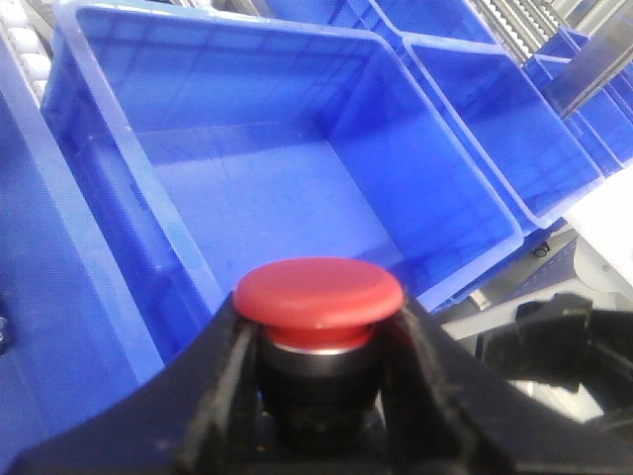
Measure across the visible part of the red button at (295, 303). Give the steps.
Real span ≈ 3.1 cm
Opposite edges: (234, 303), (402, 303)
Span in pixels = 402 - 234 = 168 px
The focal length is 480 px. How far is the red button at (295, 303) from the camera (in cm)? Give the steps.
Depth = focal length · real span / span in pixels = 480 · 3.1 / 168 = 8.9 cm
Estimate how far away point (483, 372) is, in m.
0.068
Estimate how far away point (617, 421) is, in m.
0.231
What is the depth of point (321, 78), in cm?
64.1
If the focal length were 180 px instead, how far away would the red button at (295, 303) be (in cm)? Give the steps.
Depth = focal length · real span / span in pixels = 180 · 3.1 / 168 = 3.3 cm
